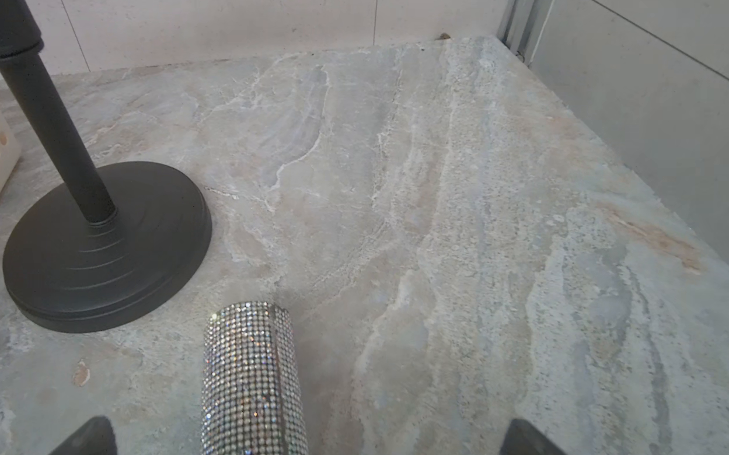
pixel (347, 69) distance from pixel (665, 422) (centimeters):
31
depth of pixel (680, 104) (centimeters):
32
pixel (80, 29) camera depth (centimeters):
34
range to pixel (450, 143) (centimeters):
30
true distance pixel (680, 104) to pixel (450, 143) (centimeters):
17
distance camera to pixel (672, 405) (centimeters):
19
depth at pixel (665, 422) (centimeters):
19
